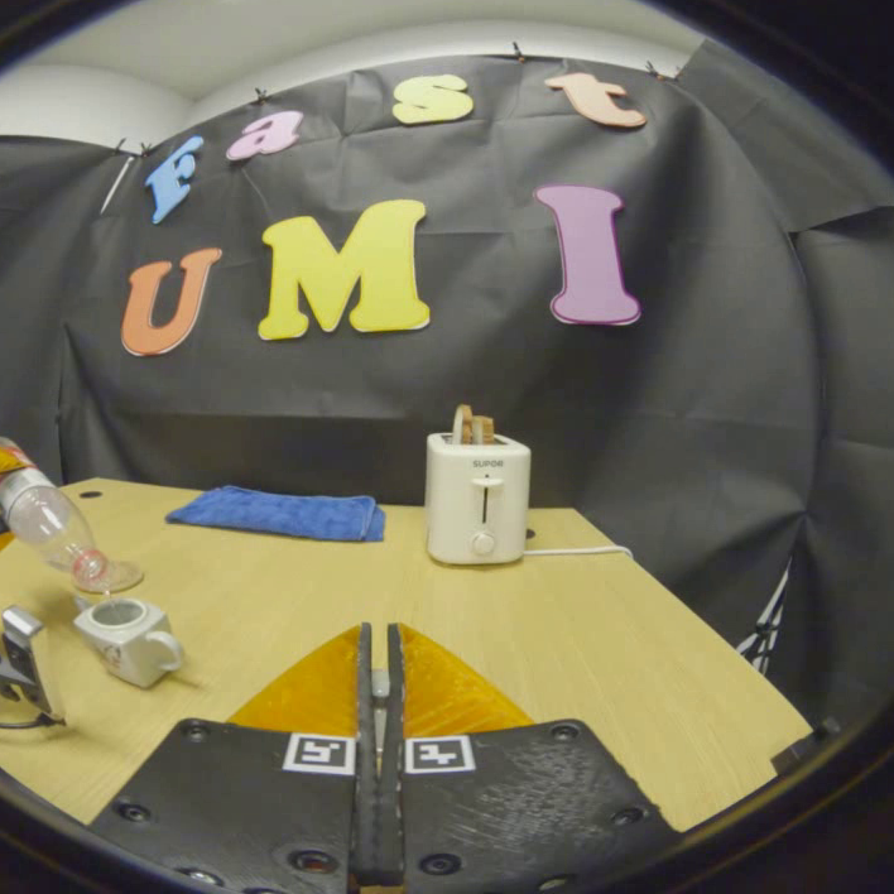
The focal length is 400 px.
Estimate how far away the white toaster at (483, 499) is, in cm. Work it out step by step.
True span ≈ 12.8 cm
Endpoints: (424, 498), (528, 500)
Span in the image = √((528 - 424)² + (500 - 498)²) = 104 px
Depth = focal length · true span / span in the image = 400 · 12.8 / 104 = 49.2 cm
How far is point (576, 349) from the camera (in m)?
0.583
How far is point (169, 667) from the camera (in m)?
0.216
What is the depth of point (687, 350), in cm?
50.9
